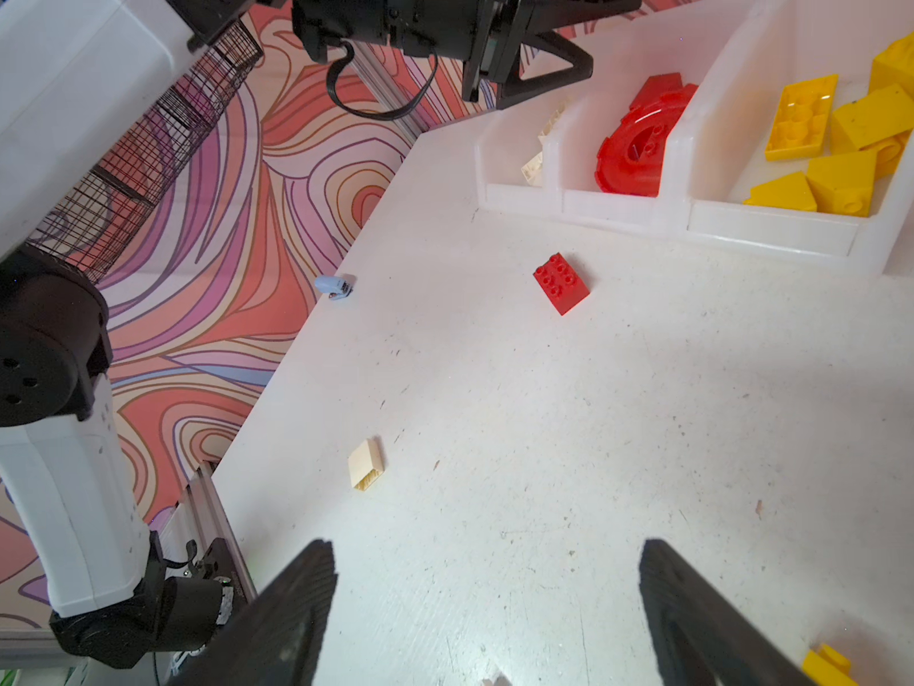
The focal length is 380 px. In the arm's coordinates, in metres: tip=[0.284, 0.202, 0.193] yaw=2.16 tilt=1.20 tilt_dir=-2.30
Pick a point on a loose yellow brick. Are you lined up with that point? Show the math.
Loose yellow brick: at (825, 665)
Where the gripper would land if lowered vertically: (659, 621)
Offset right in the picture ≈ 0.068 m
Offset up in the picture ≈ -0.018 m
Picture right, in the arm's axes = (cos(yaw), sin(yaw)) = (cos(2.16), sin(2.16)) = (-0.556, 0.831)
Picture up, in the arm's axes = (-sin(yaw), cos(yaw)) = (-0.831, -0.556)
Move = offset right · picture right + offset up · picture up = 0.068 · (-0.556, 0.831) + (-0.018) · (-0.831, -0.556) = (-0.023, 0.067) m
Goal = tip + move = (0.284, 0.202) + (-0.023, 0.067) = (0.261, 0.269) m
Distance to move = √((-0.023)² + 0.067²) = 0.071 m
Lined up (within 0.02 m)? 0.071 ≥ 0.02, so no
